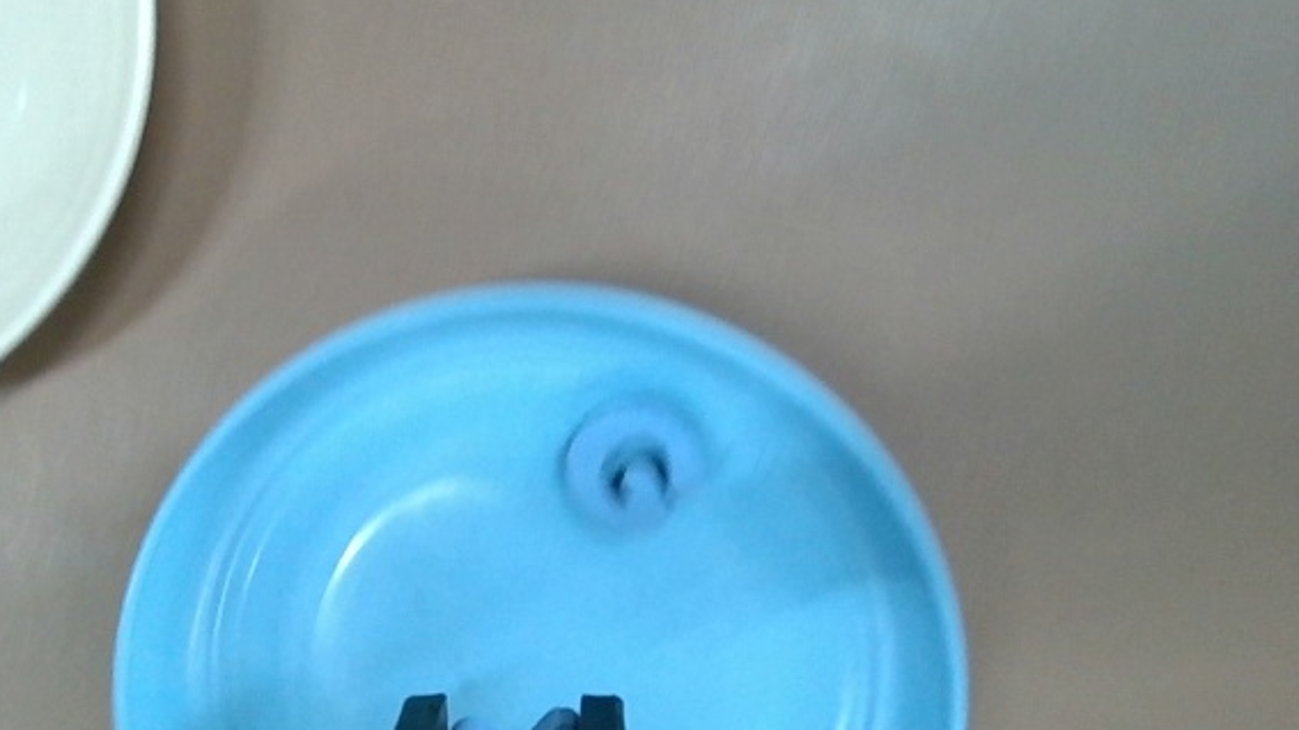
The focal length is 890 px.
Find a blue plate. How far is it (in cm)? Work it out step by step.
Position in the image: (522, 499)
Edges: (140, 556), (952, 587)
Apparent span = √((952 − 140)² + (587 − 556)²) = 813 px
Real span ≈ 18.7 cm
Distance from the camera = focal length × real span ÷ apparent span = 890 × 18.7 ÷ 813 = 20.5 cm
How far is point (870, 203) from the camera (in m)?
0.217
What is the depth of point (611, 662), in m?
0.226
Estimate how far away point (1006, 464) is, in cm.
22.5
